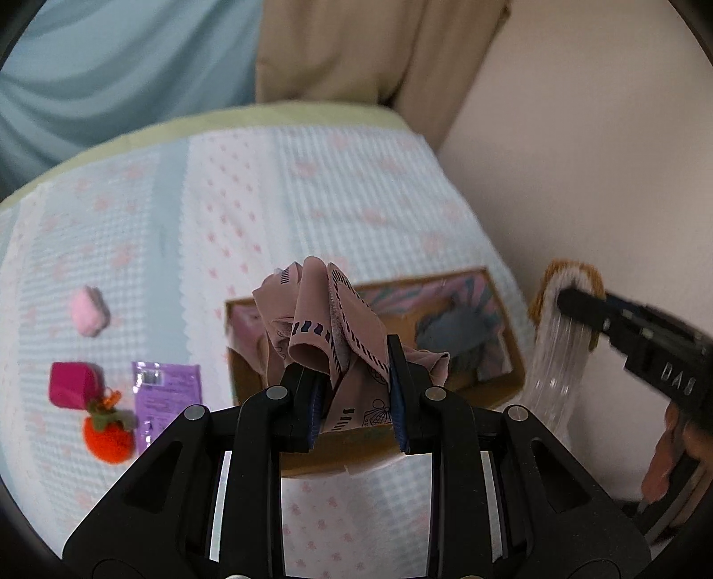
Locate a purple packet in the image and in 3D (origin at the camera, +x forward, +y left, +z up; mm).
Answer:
[166,397], at (241, 222, -141)

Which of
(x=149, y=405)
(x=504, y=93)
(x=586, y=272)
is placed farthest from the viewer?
(x=504, y=93)

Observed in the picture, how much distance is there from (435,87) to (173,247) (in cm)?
69.5

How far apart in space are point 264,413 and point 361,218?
38.9cm

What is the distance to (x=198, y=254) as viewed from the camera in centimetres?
33.9

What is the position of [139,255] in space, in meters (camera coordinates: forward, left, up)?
(0.314, 0.323, 0.033)

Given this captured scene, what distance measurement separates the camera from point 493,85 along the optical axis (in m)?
0.489

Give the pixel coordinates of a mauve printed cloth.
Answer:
(319, 330)

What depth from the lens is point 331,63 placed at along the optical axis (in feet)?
1.622

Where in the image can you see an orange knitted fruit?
(108, 434)

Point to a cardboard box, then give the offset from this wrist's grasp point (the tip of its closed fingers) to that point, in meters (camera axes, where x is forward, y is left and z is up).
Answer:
(504, 321), offset (0.148, -0.170, -0.015)

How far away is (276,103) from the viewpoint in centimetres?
55.9

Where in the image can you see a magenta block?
(71,384)

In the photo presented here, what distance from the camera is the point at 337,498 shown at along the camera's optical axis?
23.7 cm

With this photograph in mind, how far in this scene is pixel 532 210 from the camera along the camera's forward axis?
1.661ft

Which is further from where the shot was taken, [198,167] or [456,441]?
[198,167]

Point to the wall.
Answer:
[602,156]

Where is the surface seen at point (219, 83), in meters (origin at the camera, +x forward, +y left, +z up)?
(0.586, 0.406, 0.576)

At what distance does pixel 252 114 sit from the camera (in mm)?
515

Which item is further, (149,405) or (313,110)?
(313,110)

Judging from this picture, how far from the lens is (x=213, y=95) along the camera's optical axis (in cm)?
61.3

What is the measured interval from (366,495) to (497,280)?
39.0 cm

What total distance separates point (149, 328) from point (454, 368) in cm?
37.9
